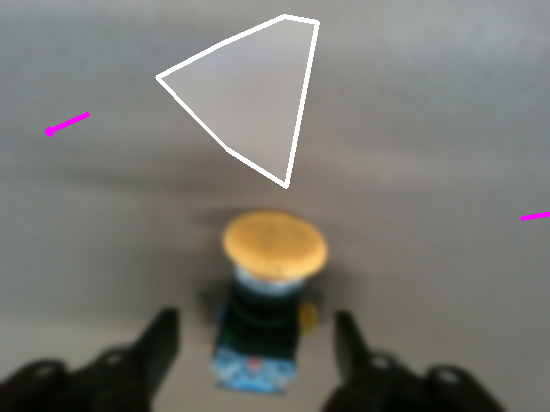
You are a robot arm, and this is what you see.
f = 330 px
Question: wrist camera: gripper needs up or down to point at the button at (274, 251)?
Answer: Up

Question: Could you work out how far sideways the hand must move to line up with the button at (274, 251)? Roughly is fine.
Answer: 1 centimeter to the right

